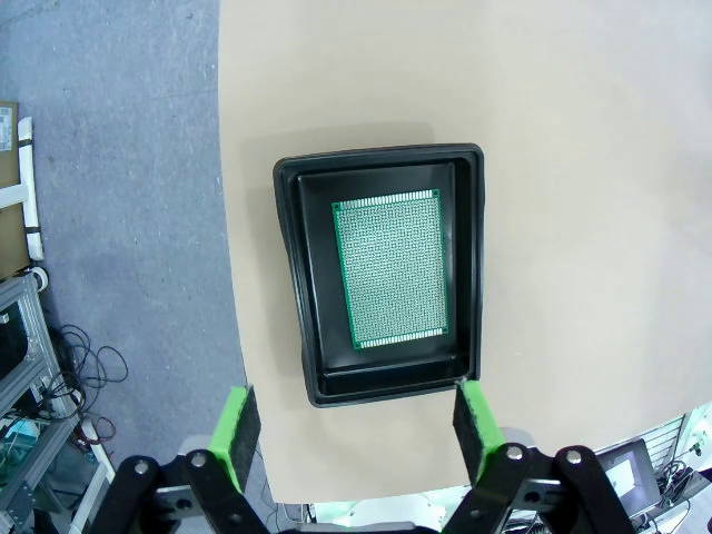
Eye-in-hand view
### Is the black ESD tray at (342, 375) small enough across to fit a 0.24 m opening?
Yes

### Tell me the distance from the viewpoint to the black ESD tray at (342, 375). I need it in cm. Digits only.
31.9

